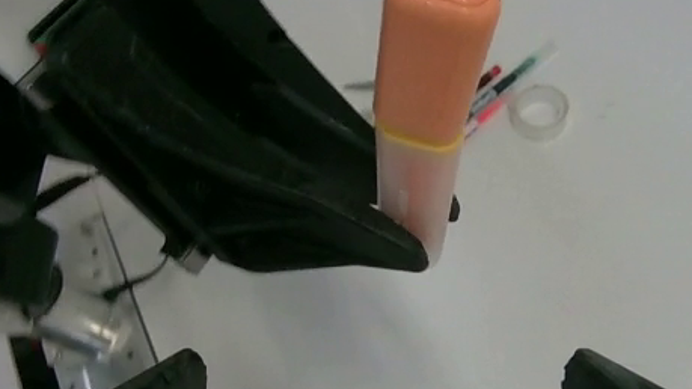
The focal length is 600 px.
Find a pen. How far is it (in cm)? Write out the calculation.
Location: (430, 86)
Opposite edges: (374, 96), (466, 119)
Span in pixels = sqrt((466 - 374)**2 + (119 - 96)**2) = 95 px
True span ~ 2.2 cm
Distance from the camera = focal length * true span / span in pixels = 600 * 2.2 / 95 = 13.9 cm
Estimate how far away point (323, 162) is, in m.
0.215
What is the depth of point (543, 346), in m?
0.478
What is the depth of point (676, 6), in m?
0.578
